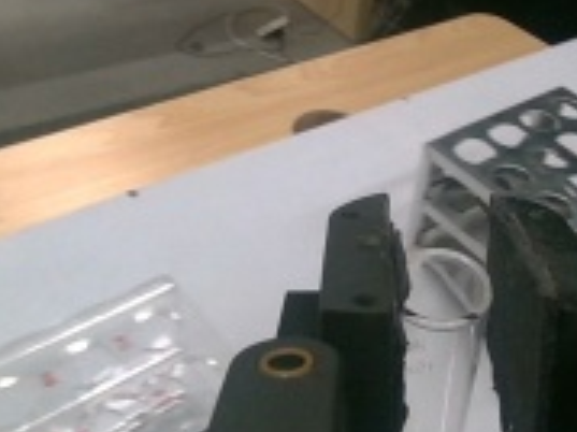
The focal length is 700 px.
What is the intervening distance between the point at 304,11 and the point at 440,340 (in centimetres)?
213.9

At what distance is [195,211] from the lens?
1.266 ft

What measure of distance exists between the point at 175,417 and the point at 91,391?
0.027 metres

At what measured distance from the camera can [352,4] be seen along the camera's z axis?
6.305 ft

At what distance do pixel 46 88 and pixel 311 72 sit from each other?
1.354m

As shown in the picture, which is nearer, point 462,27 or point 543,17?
point 462,27

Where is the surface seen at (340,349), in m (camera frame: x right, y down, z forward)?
(0.006, 0.015, 0.080)

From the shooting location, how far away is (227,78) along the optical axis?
181.6cm

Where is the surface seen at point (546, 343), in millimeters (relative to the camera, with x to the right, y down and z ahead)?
(30, 15, 77)

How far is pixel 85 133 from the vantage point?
1.538 ft

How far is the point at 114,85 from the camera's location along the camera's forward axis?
5.818ft

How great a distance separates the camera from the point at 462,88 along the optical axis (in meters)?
0.501

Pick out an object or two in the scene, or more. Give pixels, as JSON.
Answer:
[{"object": "clear uncapped test tube", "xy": [440, 391]}, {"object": "clear acrylic rack", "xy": [88, 375]}]

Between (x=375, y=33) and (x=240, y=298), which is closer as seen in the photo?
(x=240, y=298)

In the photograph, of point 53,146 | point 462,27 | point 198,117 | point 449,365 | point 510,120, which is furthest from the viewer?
point 462,27

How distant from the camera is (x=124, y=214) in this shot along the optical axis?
0.380m

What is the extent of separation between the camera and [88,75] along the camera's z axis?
1.804 meters

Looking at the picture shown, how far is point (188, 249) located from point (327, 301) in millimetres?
286
